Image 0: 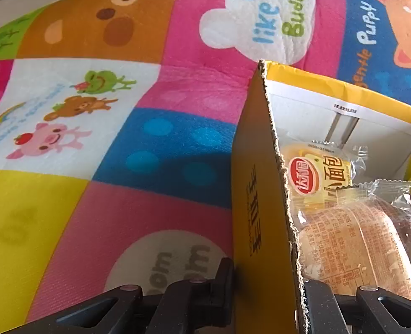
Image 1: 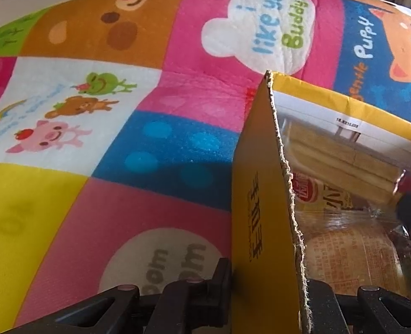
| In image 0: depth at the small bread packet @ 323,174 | 0.18 m |
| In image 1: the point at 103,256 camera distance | 0.16 m |
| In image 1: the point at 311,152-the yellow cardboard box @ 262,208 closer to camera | the yellow cardboard box @ 262,208 |
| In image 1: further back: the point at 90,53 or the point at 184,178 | the point at 90,53 |
